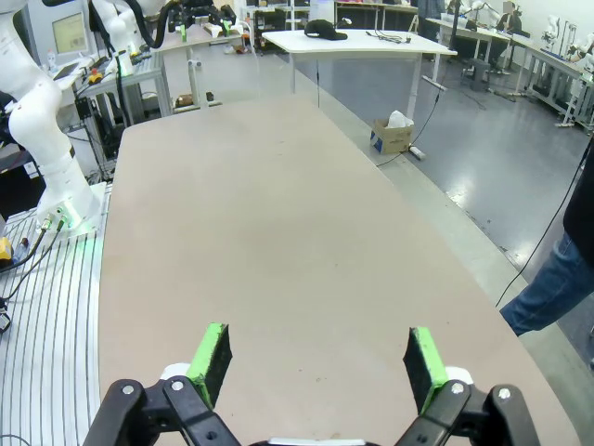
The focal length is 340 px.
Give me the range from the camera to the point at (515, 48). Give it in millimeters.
4105 mm
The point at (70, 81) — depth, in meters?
1.962 m
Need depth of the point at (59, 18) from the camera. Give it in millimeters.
2296 mm
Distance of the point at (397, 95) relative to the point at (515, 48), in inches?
119.7 in
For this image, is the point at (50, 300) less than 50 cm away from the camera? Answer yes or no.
no
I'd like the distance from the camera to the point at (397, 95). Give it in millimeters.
3499 mm
